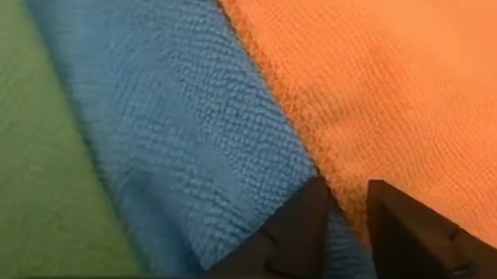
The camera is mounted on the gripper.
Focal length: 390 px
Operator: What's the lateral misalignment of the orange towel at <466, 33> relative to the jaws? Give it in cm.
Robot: That's 4 centimetres to the right.
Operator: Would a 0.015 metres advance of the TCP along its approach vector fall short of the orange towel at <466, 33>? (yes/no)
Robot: Yes.
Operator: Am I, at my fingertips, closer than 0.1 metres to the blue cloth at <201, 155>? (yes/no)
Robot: Yes.
